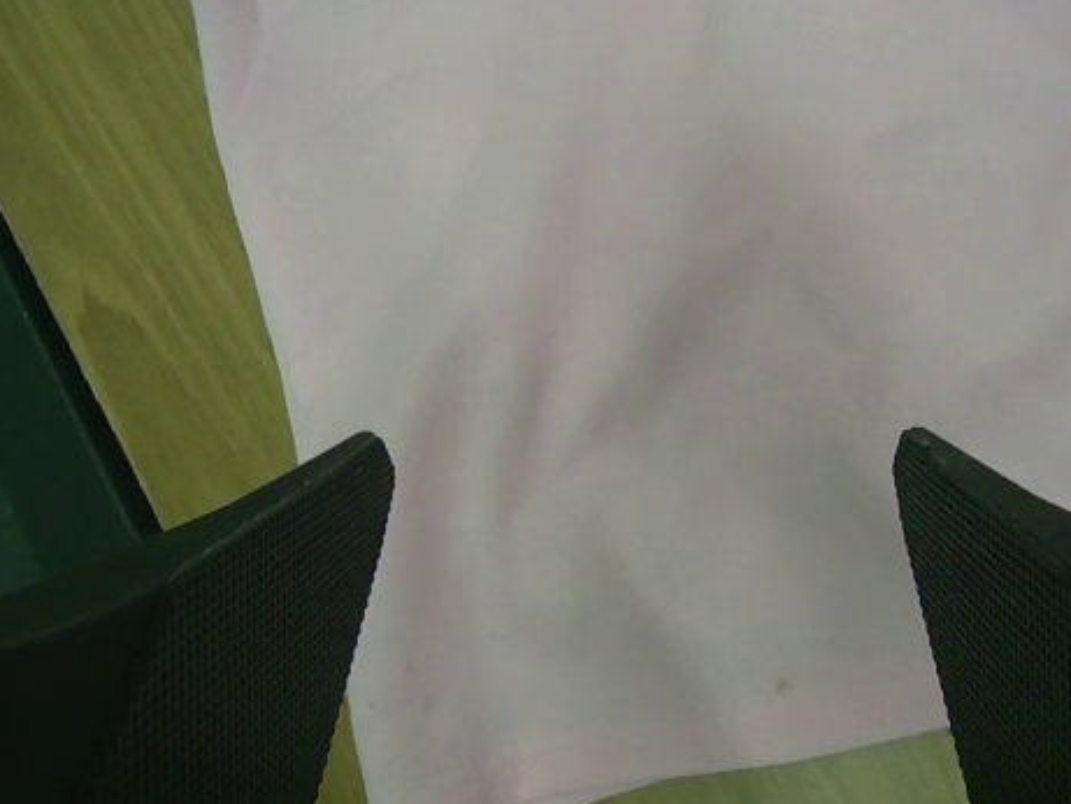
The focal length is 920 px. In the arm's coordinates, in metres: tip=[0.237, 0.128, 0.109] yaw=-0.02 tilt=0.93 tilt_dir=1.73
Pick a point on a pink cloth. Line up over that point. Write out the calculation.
Pink cloth: at (962, 105)
Going straight down, the gripper lands at: (735, 421)
Gap right in the image ≈ 0.059 m
Gap up in the image ≈ 0.078 m
Image right, in the arm's axes = (cos(yaw), sin(yaw)) = (cos(-0.02), sin(-0.02)) = (1.000, -0.020)
Image up, in the arm's axes = (-sin(yaw), cos(yaw)) = (0.020, 1.000)
Move = gap right × image right + gap up × image up = 0.059 × (1.000, -0.020) + 0.078 × (0.020, 1.000) = (0.061, 0.077) m
Target = tip + move = (0.237, 0.128) + (0.061, 0.077) = (0.298, 0.205) m
Length of the move = √(0.061² + 0.077²) = 0.098 m
Lined up before moving (within 0.02 m)? 0.098 ≥ 0.02, so no
